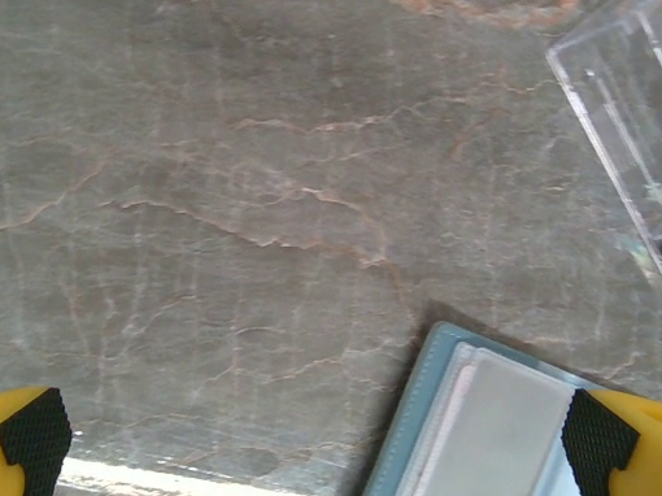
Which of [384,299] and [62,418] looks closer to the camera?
[62,418]

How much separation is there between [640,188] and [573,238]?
0.139ft

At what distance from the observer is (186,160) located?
0.173 metres

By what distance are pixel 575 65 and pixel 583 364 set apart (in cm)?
13.3

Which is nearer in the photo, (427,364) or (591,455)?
(591,455)

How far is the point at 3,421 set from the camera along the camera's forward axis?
0.076 meters

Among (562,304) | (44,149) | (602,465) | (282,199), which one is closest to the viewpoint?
(602,465)

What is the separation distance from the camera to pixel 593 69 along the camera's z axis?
221 mm

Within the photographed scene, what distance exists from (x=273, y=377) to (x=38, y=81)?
0.129 metres

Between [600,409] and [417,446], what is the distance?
124 millimetres

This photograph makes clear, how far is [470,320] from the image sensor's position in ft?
0.711

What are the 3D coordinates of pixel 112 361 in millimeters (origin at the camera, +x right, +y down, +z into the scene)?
(-75, 39, 173)

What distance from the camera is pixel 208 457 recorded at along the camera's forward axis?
0.614 ft

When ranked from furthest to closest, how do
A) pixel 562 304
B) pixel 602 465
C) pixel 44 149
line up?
pixel 562 304
pixel 44 149
pixel 602 465

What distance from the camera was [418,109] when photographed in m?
0.199

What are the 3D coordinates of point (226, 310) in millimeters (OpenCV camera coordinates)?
(-38, 23, 183)

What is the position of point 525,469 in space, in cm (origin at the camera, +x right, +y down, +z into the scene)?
(8.0, 9.2, 21.8)

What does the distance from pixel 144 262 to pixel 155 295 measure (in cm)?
1.2

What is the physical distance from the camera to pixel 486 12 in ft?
0.669

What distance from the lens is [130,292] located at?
0.172m

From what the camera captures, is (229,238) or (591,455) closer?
(591,455)

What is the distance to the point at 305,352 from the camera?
195 mm

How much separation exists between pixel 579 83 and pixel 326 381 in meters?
0.164
